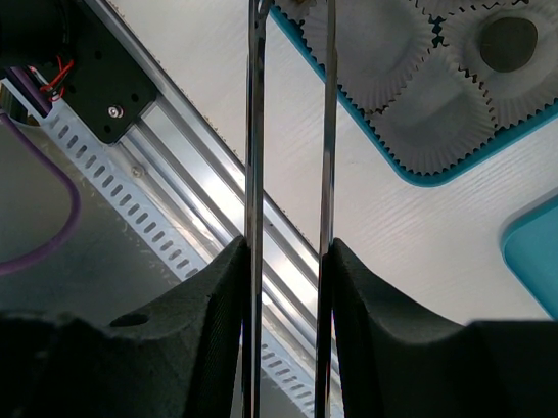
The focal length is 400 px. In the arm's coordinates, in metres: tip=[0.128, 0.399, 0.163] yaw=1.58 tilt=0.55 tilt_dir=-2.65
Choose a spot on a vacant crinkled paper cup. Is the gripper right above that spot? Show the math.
Vacant crinkled paper cup: at (383, 40)
Going straight down, the gripper lands at: (350, 145)
Gap right in the picture ~ 0.018 m
Gap up in the picture ~ 0.069 m
Picture right, in the arm's axes = (cos(yaw), sin(yaw)) = (cos(1.58), sin(1.58)) = (-0.009, 1.000)
Picture up, in the arm's axes = (-sin(yaw), cos(yaw)) = (-1.000, -0.009)
Move = gap right * picture right + gap up * picture up = 0.018 * (-0.009, 1.000) + 0.069 * (-1.000, -0.009) = (-0.069, 0.017) m
New position = tip + move = (0.128, 0.399) + (-0.069, 0.017) = (0.059, 0.416) m
Length of the move = sqrt((-0.069)**2 + 0.017**2) = 0.071 m
Lined up (within 0.02 m)? 0.071 >= 0.02, so no
